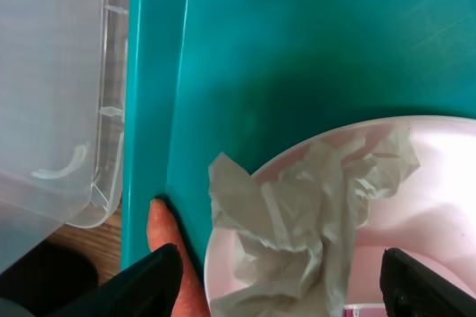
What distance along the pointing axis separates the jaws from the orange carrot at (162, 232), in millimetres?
47 millimetres
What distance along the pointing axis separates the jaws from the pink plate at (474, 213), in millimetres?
30 millimetres
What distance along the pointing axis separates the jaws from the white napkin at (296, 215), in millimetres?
8 millimetres
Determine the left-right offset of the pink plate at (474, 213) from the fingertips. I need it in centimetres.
right: 8.4 centimetres
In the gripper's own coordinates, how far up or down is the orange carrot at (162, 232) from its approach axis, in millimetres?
down: 29 millimetres
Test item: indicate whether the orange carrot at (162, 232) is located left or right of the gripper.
left
